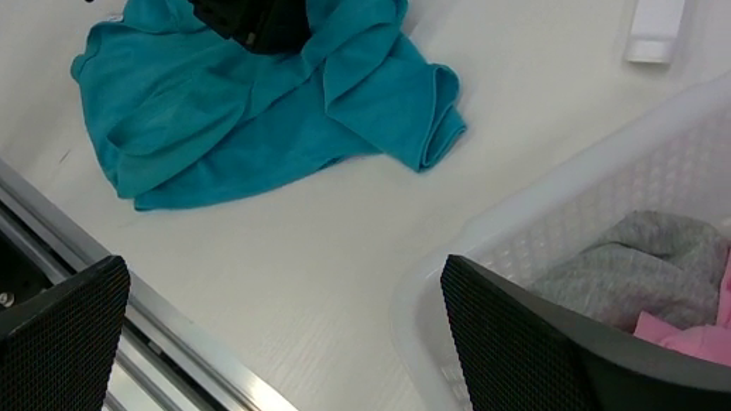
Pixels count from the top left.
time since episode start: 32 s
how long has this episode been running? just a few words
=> 32 seconds
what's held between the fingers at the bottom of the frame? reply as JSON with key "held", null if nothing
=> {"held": null}
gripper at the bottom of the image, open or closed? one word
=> Open
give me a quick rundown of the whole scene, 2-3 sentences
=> A crumpled teal cloth lies on a white work surface, with a black object over it at the top edge. On the right is a translucent white basket with grey and pink fabric inside, and a small white object sits near the top right corner. Black gripper fingers show at the lower left and right, and a metal rail runs along the lower left edge of the surface.
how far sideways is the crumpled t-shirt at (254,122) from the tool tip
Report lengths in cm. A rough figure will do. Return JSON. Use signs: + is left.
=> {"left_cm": 3}
